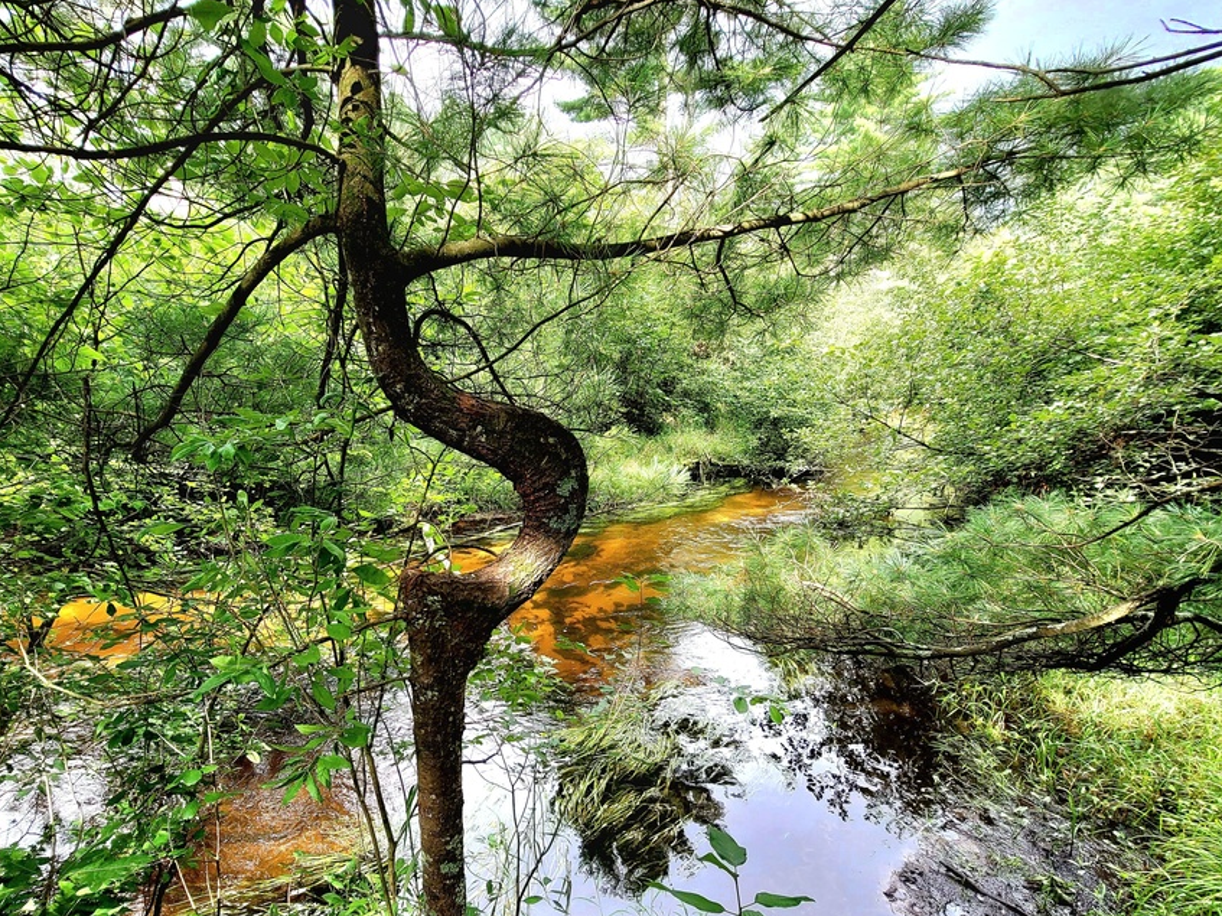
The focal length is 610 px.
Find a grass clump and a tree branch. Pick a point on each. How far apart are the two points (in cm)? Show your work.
Grass clump: pixel (631, 789), depth ≈ 211.9 cm
Tree branch: pixel (649, 243), depth ≈ 123.2 cm
Difference across the image ≈ 149.5 cm
Depth difference = 211.9 − 123.2 = 88.7 cm
Total distance = √(difference across the image² + depth difference²) = √(149.5² + 88.7²) = 173.8 cm
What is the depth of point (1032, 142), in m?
1.177
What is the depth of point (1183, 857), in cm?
168.6
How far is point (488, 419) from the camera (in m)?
1.099
